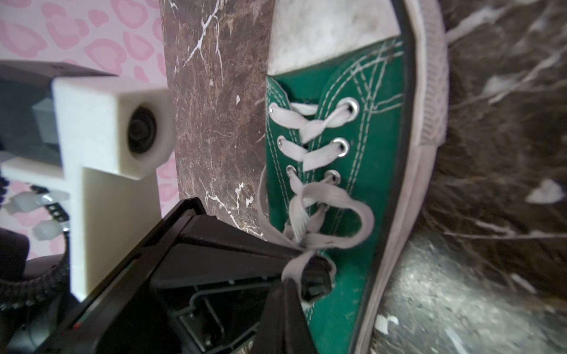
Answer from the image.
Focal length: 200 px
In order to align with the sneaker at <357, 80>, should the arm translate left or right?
Right
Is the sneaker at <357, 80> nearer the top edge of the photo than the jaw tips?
Yes
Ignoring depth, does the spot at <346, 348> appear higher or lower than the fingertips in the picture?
Lower
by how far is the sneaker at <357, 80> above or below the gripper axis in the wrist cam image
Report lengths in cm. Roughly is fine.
Up: 8 cm
